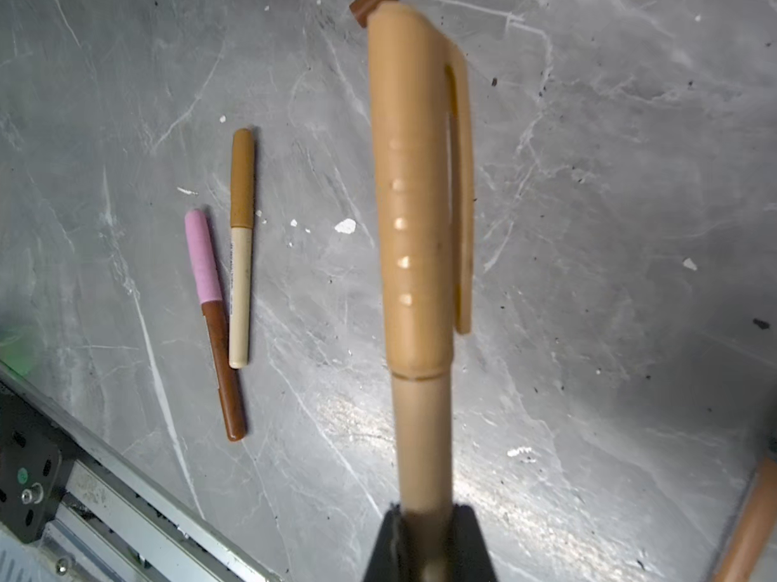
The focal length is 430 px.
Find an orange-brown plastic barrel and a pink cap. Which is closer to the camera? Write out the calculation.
Orange-brown plastic barrel: at (776, 477), depth ≈ 16.9 cm
Pink cap: at (196, 221), depth ≈ 27.1 cm
Comparison: 16.9 < 27.1
Answer: orange-brown plastic barrel
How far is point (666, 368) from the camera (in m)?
0.19
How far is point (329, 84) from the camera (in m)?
0.26
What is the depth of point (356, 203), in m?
0.25
